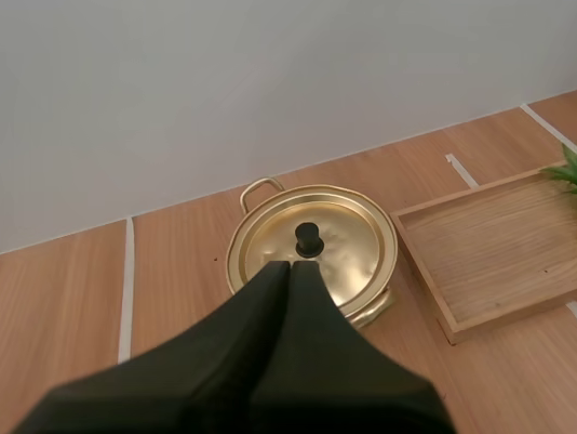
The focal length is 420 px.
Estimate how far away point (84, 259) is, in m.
0.53
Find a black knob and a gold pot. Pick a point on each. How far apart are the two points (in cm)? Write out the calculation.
Black knob: pixel (309, 247), depth: about 40.1 cm
Gold pot: pixel (331, 225), depth: about 43.6 cm
Difference across the image: about 2.6 cm
Depth difference = 43.6 - 40.1 = 3.5 cm
Straight-line distance = sqrt(difference across the image^2 + depth difference^2) = sqrt(2.6^2 + 3.5^2) = 4.4 cm
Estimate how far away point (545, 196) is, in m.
0.52
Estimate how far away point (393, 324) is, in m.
0.43
